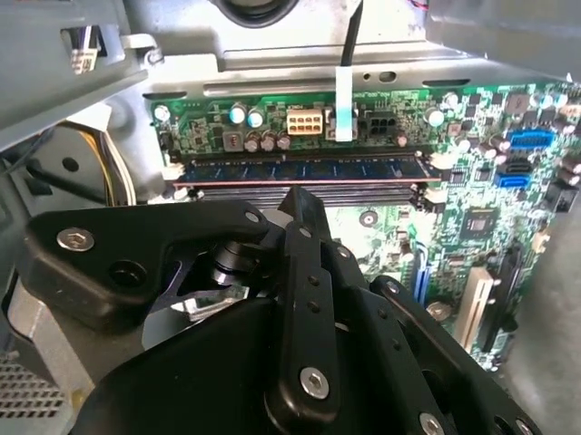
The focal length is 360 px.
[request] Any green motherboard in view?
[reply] yes
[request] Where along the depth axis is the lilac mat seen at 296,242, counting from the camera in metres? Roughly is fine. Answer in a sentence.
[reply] I can't find the lilac mat in this picture.
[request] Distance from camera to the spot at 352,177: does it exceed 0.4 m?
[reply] no
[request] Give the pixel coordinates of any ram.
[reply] 299,170
